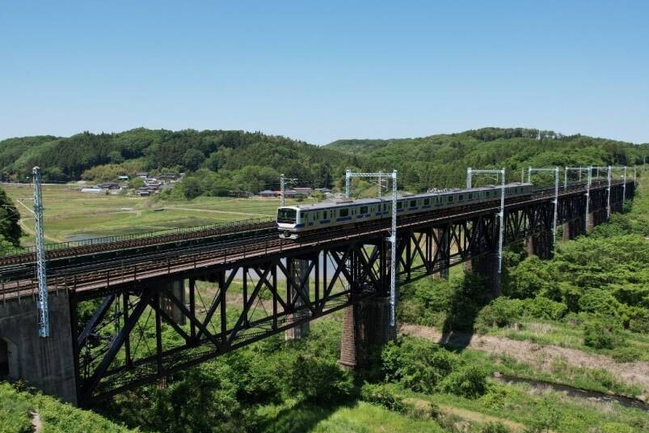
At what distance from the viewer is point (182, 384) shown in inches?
1188

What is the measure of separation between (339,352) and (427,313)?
46.0ft

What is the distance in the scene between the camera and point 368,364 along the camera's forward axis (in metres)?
40.4

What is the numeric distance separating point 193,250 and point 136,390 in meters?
8.20

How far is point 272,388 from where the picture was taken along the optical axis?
3502 centimetres

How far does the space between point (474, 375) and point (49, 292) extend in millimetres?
26105

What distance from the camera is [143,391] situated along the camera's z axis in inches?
1204

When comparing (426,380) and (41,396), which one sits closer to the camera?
(41,396)

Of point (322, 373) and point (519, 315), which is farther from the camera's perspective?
point (519, 315)

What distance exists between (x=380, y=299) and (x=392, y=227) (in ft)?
17.5

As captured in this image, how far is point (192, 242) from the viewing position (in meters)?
41.5

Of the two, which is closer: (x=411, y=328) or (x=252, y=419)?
(x=252, y=419)

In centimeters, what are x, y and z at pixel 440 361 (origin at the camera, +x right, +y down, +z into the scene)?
(791, 987, 3821)

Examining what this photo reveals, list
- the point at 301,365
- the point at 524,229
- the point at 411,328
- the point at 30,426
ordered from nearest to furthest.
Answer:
the point at 30,426, the point at 301,365, the point at 411,328, the point at 524,229

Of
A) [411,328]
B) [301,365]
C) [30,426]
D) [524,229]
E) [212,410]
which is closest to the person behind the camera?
[30,426]

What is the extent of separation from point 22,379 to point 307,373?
18.3 meters

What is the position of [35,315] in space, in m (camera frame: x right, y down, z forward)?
(-11.15, 3.83, 21.79)

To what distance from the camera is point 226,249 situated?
30.3 metres

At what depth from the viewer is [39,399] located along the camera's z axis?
20319mm

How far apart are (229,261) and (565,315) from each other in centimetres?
3916

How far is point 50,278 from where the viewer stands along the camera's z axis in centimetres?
2395

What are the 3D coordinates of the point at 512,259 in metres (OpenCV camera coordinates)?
(23.10, 5.36, 69.93)

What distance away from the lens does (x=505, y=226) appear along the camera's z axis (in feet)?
221
